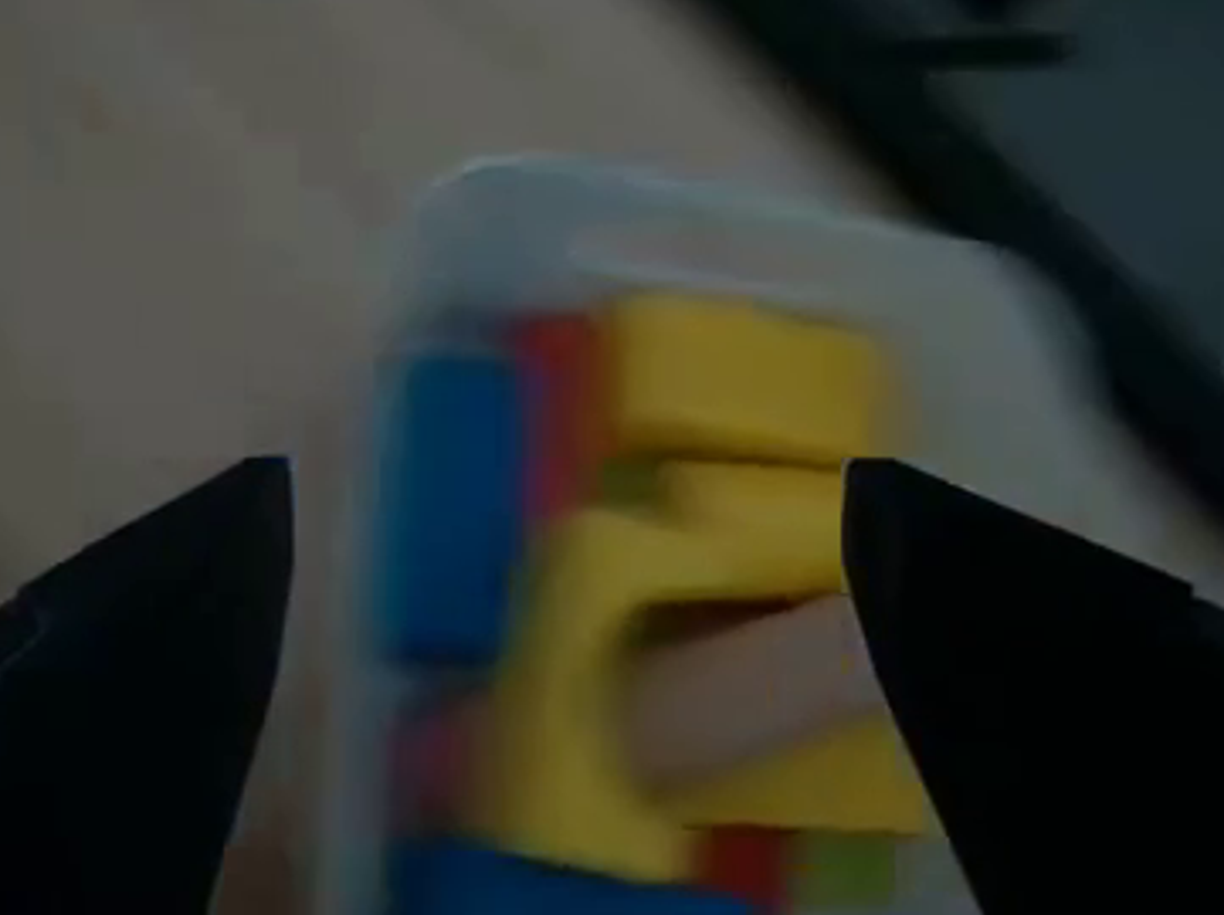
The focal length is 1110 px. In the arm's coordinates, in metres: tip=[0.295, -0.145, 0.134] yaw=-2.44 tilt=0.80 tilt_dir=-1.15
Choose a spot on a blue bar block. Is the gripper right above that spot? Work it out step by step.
Blue bar block: pixel (435, 862)
Going straight down, the gripper lands at: (355, 634)
Offset right in the image ≈ 0.013 m
Offset up in the image ≈ -0.039 m
Image right, in the arm's axes = (cos(yaw), sin(yaw)) = (cos(-2.44), sin(-2.44)) = (-0.764, -0.645)
Image up, in the arm's axes = (-sin(yaw), cos(yaw)) = (0.645, -0.764)
Move = offset right × image right + offset up × image up = 0.013 × (-0.764, -0.645) + (-0.039) × (0.645, -0.764) = (-0.035, 0.021) m
Goal = tip + move = (0.295, -0.145) + (-0.035, 0.021) = (0.260, -0.124) m
Length of the move = √((-0.035)² + 0.021²) = 0.041 m
Lined up (within 0.02 m)? 0.041 ≥ 0.02, so no
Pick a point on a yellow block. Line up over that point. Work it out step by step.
Yellow block: pixel (767, 510)
Going straight down, the gripper lands at: (355, 634)
Offset right in the image ≈ 0.081 m
Offset up in the image ≈ 0.026 m
Image right, in the arm's axes = (cos(yaw), sin(yaw)) = (cos(-2.44), sin(-2.44)) = (-0.764, -0.645)
Image up, in the arm's axes = (-sin(yaw), cos(yaw)) = (0.645, -0.764)
Move = offset right × image right + offset up × image up = 0.081 × (-0.764, -0.645) + 0.026 × (0.645, -0.764) = (-0.045, -0.072) m
Goal = tip + move = (0.295, -0.145) + (-0.045, -0.072) = (0.250, -0.217) m
Length of the move = √((-0.045)² + (-0.072)²) = 0.085 m
Lined up already (within 0.02 m)? 0.085 ≥ 0.02, so no
